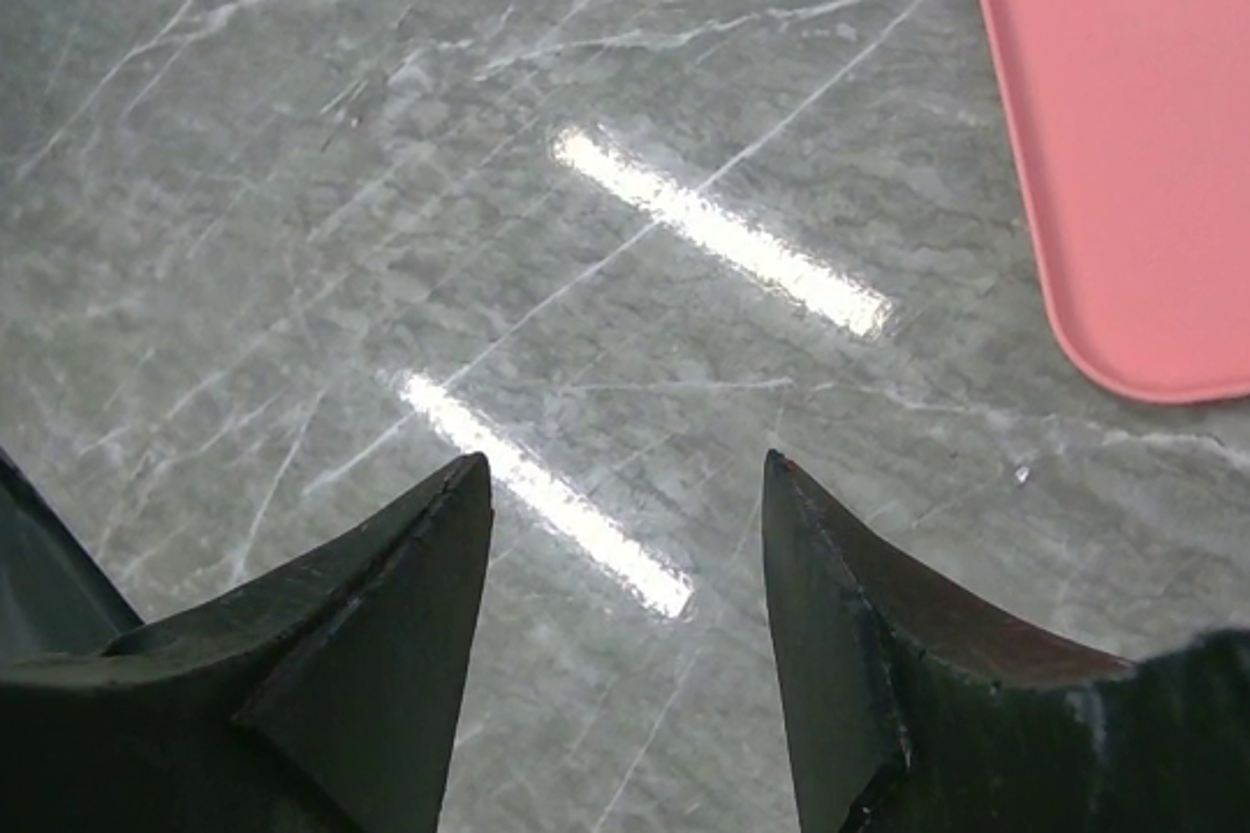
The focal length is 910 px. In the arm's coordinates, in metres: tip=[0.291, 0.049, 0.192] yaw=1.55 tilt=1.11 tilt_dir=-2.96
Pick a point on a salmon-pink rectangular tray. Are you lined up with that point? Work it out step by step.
Salmon-pink rectangular tray: at (1184, 52)
Spot straight below the gripper: (840, 512)
Offset right in the picture ≈ 0.118 m
Offset up in the picture ≈ 0.146 m
Picture right, in the arm's axes = (cos(yaw), sin(yaw)) = (cos(1.55), sin(1.55)) = (0.021, 1.000)
Picture up, in the arm's axes = (-sin(yaw), cos(yaw)) = (-1.000, 0.021)
Move = offset right · picture right + offset up · picture up = 0.118 · (0.021, 1.000) + 0.146 · (-1.000, 0.021) = (-0.144, 0.121) m
Goal = tip + move = (0.291, 0.049) + (-0.144, 0.121) = (0.147, 0.170) m
Distance to move = √((-0.144)² + 0.121²) = 0.188 m
Lined up (within 0.02 m)? 0.188 ≥ 0.02, so no
